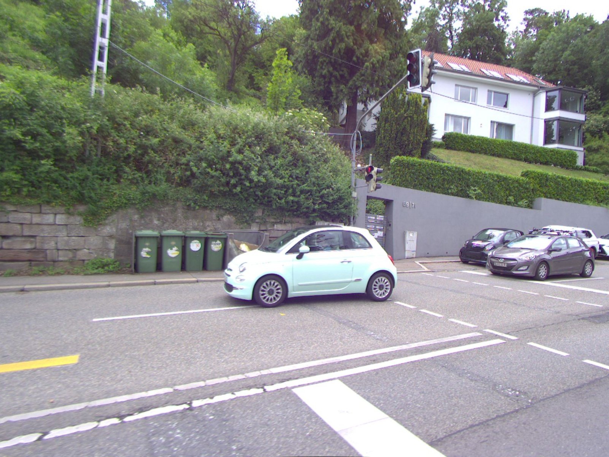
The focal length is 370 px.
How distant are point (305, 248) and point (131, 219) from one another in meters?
5.78

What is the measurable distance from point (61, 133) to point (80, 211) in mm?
2638

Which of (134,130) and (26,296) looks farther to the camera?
(134,130)

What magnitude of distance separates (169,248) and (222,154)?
10.2 ft

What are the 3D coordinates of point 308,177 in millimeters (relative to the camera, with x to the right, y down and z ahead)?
(168, -1655, 12605)

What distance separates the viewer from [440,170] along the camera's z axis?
728 inches

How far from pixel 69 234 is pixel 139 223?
1618 mm

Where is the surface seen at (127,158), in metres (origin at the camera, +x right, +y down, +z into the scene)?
(-4.84, -1.83, 10.60)

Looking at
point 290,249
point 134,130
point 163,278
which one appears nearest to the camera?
point 290,249

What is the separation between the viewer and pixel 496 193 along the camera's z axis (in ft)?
65.6

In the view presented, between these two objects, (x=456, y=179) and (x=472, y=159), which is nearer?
(x=456, y=179)

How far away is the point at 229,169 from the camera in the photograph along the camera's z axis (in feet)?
37.0

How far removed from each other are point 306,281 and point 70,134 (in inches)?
262

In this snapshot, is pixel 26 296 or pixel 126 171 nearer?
pixel 26 296

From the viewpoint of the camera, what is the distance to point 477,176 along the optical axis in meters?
19.5

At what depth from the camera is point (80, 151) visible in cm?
1056

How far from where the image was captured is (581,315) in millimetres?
6431

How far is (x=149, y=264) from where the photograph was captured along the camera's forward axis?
991 cm

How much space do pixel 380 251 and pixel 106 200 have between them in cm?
720

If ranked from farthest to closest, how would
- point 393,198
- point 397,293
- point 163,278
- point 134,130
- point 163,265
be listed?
1. point 393,198
2. point 134,130
3. point 163,265
4. point 163,278
5. point 397,293

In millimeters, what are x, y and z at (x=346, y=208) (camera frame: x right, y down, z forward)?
(1538, -692, 13429)

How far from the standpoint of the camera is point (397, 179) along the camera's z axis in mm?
17341

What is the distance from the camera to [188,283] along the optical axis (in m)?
8.90
